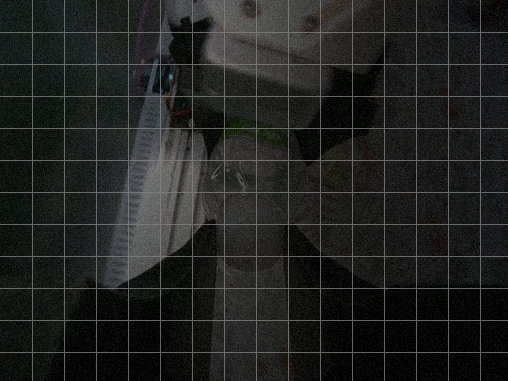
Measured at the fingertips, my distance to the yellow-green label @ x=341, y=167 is 35 cm.
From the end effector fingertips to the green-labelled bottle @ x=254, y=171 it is 3 cm.
